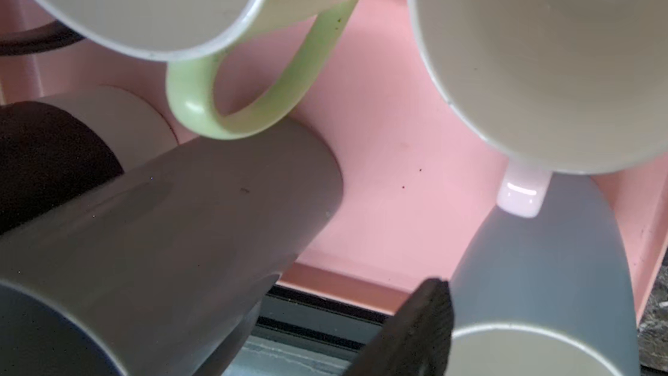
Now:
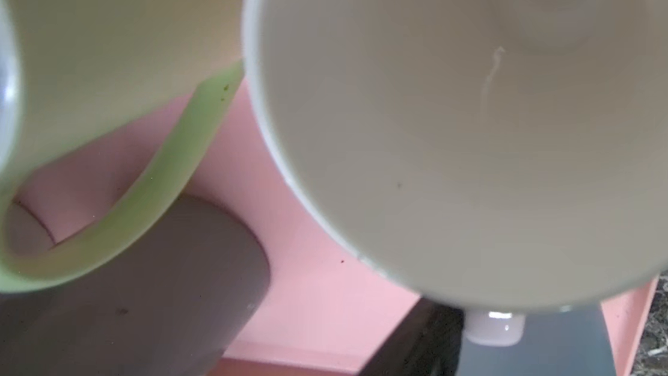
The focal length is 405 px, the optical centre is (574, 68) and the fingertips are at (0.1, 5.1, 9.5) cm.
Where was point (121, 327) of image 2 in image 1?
[242, 204]
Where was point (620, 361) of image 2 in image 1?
[637, 293]
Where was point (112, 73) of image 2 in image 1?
out of view
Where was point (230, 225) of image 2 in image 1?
[318, 145]
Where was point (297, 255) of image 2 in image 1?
[366, 179]
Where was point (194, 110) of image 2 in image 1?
[315, 35]
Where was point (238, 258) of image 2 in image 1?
[321, 172]
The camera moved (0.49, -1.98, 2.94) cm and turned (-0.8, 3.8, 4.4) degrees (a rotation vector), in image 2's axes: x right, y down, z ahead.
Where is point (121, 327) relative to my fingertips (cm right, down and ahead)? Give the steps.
In image 1: (242, 204)
Lens distortion: small
With the camera's turn undone = (242, 204) rotated by (0.8, -3.8, -4.4) degrees = (209, 233)
Disparity in y = 233 - 327 = -94 px
Pixels from centre = 233 - 68 = 165 px
Depth = (focal length * move down - pixels from centre * move ahead) / disparity = (405 * (-1.98) - 165 * 2.94) / (-94) = (-801.9 - 485.1) / (-94) = -1287 / (-94) = 13.7 cm
Right of the camera ~ -15.4 cm
Down from the camera ~ 8.2 cm
Offset = (right, down, depth) - fingertips = (-15.4, 8.2, 13.7) - (0.1, 5.1, 9.5) = (-15.5, 3.1, 4.2) cm
Between the fingers? no
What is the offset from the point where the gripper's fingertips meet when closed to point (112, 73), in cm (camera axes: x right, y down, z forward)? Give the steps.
In image 1: out of view, so can't triangulate
Depth ~ 7.6 cm
Right of the camera = (x - centre x) * depth / focal length = (112 - 574) * 7.6 / 405 = -8.7 cm
Down from the camera = (y - centre y) * depth / focal length = (73 - 68) * 7.6 / 405 = 0.1 cm
Offset = (right, down, depth) - fingertips = (-8.7, 0.1, 7.6) - (0.1, 5.1, 9.5) = (-8.8, -5.0, -1.9) cm
Between the fingers? no
